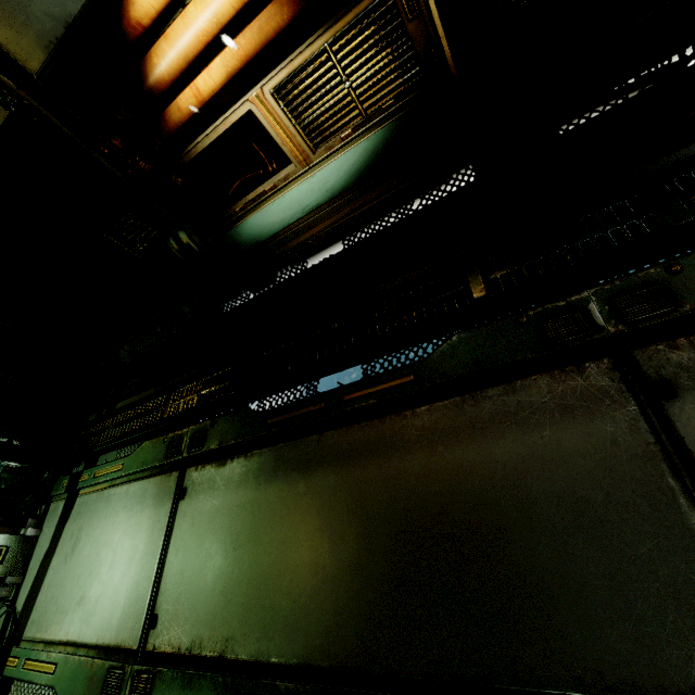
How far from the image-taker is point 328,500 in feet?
7.75

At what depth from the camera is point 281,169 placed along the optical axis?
408 centimetres

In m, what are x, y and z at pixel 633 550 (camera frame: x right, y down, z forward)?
(1.20, 0.85, 1.46)

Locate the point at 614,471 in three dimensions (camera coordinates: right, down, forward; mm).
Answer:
(1238, 578, 1614)

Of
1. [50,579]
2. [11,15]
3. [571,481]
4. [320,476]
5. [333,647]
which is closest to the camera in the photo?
[571,481]

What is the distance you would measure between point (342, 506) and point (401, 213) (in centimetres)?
245

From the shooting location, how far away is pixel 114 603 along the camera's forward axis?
120 inches

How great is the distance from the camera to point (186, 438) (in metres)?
3.53

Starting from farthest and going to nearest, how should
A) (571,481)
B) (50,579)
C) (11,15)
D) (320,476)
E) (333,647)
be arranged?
(50,579) > (11,15) > (320,476) > (333,647) > (571,481)

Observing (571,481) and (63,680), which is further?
(63,680)

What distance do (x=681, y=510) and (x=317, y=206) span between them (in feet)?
10.9

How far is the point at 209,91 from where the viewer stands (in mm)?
3350

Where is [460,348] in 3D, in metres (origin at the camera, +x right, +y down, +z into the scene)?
(0.75, 0.00, 2.30)

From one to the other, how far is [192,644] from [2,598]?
3.59 metres

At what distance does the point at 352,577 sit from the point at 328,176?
3.50 meters

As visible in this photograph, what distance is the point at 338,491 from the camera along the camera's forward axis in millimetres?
2352

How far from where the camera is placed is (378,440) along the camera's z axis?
2.37m

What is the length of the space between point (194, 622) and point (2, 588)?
338 cm

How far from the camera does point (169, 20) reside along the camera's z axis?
3029mm

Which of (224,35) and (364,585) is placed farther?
(224,35)

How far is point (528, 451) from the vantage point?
184 cm

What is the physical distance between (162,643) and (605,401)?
11.1 feet

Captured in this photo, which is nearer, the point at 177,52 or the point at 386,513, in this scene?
the point at 386,513
